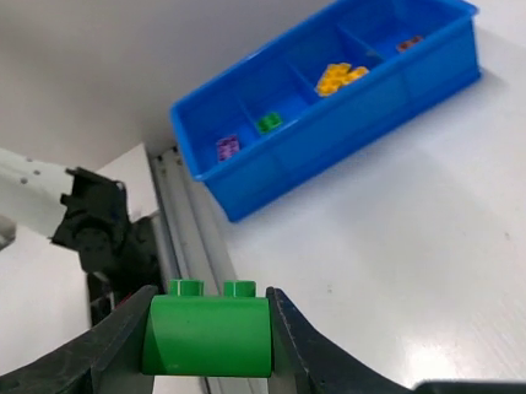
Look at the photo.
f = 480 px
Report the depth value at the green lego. 11.9 cm.
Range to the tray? 53.5 cm.
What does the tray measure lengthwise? 34.3 cm.
